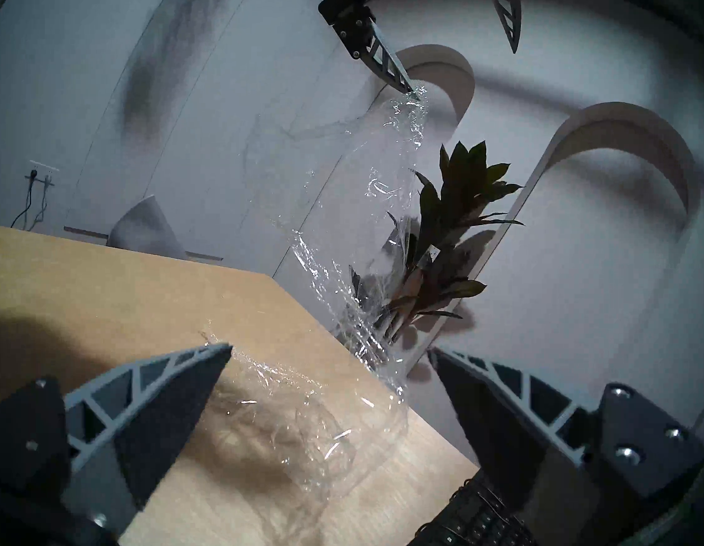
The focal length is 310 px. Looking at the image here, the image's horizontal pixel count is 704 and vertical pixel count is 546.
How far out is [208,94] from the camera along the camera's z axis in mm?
1740

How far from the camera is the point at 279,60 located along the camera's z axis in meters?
1.964

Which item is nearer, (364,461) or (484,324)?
(364,461)

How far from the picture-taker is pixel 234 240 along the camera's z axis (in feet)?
7.985

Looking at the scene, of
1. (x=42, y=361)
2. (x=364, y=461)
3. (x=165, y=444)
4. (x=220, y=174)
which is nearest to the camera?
(x=165, y=444)

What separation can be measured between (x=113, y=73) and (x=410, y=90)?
192.5cm

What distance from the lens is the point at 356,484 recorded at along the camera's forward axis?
0.298 meters

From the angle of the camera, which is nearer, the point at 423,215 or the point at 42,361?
the point at 42,361

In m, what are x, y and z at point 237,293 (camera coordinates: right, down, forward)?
(-0.207, 0.038, 0.534)

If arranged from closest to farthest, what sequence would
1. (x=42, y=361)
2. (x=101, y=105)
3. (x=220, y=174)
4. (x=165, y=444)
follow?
(x=165, y=444) → (x=42, y=361) → (x=101, y=105) → (x=220, y=174)

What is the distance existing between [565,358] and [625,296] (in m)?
0.420

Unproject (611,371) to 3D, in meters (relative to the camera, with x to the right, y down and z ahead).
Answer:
(1.202, 0.456, 1.253)

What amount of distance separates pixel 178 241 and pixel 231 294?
1.894 meters

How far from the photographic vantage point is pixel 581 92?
133.5 cm

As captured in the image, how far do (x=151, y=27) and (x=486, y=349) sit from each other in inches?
100.73

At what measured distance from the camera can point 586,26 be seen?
51.84 inches

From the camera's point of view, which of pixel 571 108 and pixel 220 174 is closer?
pixel 571 108

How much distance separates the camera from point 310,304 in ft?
7.307

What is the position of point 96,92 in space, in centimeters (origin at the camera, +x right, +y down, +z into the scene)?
(-136.5, -97.2, 127.9)

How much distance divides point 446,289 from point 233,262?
1753 millimetres

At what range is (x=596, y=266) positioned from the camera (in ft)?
4.627

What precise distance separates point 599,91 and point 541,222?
2.457ft

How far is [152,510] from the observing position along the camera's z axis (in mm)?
166
